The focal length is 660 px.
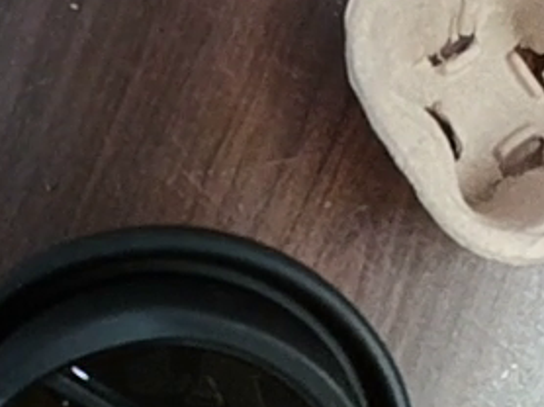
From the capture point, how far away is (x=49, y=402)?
0.089 meters

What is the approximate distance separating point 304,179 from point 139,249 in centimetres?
13.6

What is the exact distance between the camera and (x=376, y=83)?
0.620 feet

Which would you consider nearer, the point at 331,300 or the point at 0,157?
the point at 331,300

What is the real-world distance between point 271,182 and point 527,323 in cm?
10.7

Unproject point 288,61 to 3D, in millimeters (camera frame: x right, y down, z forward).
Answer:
(7, -51, 237)

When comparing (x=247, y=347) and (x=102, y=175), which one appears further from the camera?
(x=102, y=175)

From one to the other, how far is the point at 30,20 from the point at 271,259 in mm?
183

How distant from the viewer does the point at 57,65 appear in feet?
0.779

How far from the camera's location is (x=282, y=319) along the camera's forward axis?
0.099 meters

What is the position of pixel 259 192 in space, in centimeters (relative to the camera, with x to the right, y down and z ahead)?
(-0.5, -0.4, 23.2)

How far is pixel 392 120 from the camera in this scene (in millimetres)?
188

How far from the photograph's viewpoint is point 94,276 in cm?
10.0

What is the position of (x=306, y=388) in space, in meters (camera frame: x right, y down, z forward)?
(0.005, 0.026, 0.092)

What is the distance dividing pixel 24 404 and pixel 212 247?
37 millimetres

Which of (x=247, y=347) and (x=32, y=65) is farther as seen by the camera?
(x=32, y=65)

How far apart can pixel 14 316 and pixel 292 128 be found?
5.93 inches

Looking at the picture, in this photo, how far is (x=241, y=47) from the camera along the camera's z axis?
238 mm

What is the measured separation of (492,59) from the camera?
0.234 meters

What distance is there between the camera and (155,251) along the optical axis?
0.334 feet

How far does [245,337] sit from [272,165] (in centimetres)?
14.6
